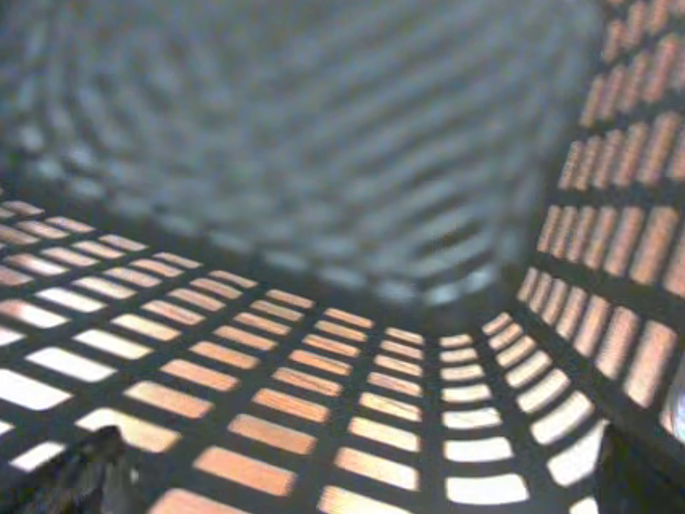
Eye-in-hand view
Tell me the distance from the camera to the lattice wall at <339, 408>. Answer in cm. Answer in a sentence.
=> In camera coordinates, the lattice wall at <339, 408> has a depth of 19.6 cm.
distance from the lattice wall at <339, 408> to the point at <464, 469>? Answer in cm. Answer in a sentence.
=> As the crow flies, the lattice wall at <339, 408> to the point at <464, 469> is 5.0 cm.
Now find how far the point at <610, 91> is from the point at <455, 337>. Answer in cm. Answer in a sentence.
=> A straight line from the point at <455, 337> to the point at <610, 91> would be 15.4 cm long.
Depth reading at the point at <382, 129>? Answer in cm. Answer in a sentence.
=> Measured from the camera, the point at <382, 129> is 31.5 cm away.
